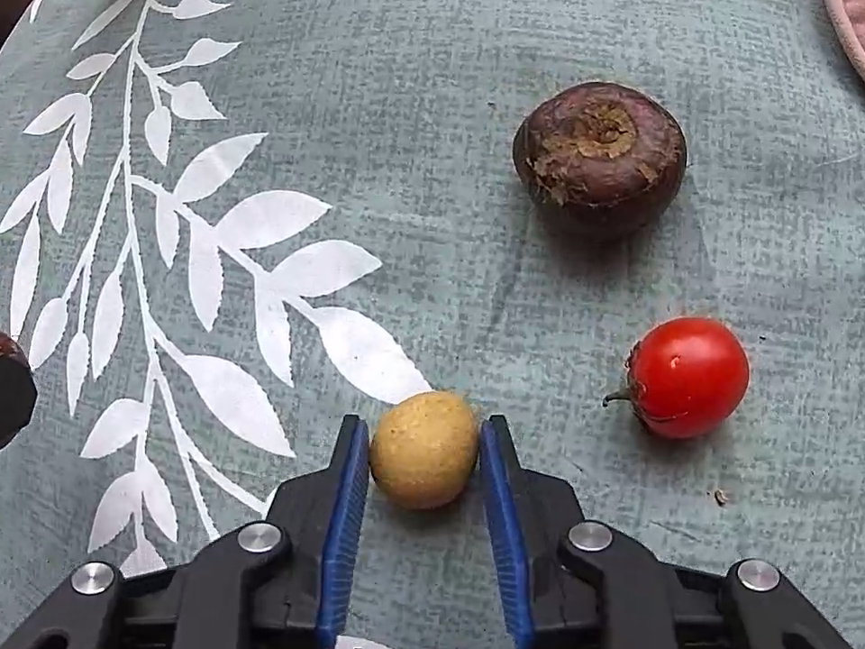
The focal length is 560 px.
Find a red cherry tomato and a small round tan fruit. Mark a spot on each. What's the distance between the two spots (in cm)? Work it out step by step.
Red cherry tomato: pixel (689, 377), depth ≈ 10.6 cm
Small round tan fruit: pixel (423, 449), depth ≈ 11.8 cm
Offset across the image ≈ 5.8 cm
Depth offset = 11.8 − 10.6 = 1.2 cm
Total distance = √(offset across the image² + depth offset²) = √(5.8² + 1.2²) = 5.9 cm
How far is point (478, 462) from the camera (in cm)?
13.3
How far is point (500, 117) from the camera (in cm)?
15.1
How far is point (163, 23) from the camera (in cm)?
20.3
